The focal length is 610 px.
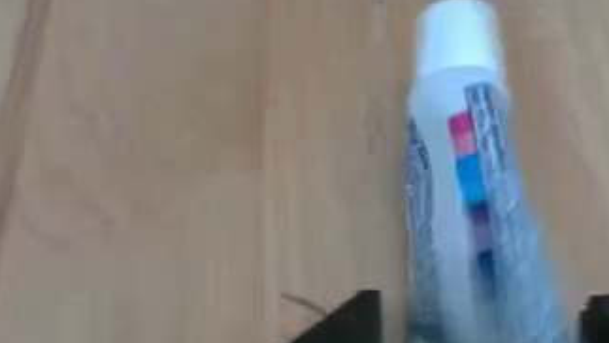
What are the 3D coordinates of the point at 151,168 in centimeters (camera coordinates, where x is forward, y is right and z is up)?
(12.3, -2.7, 0.0)

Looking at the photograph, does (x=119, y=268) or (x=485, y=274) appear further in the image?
(x=119, y=268)

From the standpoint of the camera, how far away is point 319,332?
0.289ft

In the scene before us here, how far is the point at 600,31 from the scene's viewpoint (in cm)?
13.7

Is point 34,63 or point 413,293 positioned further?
point 34,63

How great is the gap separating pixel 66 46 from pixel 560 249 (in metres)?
0.107

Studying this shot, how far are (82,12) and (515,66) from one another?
0.304ft

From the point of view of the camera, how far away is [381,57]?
134 millimetres

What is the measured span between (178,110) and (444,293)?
67mm

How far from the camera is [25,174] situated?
0.404 ft

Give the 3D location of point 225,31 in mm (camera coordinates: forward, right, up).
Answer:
(139, -16, 30)

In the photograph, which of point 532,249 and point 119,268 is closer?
point 532,249

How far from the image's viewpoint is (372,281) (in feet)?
0.358

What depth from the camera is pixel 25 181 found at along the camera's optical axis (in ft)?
0.401

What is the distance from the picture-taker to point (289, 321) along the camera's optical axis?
0.349ft

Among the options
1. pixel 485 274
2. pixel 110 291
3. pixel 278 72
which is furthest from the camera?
pixel 278 72

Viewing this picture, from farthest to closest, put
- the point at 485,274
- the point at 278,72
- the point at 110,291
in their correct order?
1. the point at 278,72
2. the point at 110,291
3. the point at 485,274

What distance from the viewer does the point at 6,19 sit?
142 millimetres

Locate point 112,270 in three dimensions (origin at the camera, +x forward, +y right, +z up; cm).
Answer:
(11.3, -3.2, -1.7)

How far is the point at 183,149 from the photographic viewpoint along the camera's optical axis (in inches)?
4.90

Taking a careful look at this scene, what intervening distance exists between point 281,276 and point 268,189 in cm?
1.8

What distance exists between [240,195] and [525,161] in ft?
0.184

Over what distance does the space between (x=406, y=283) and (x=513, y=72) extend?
0.055m
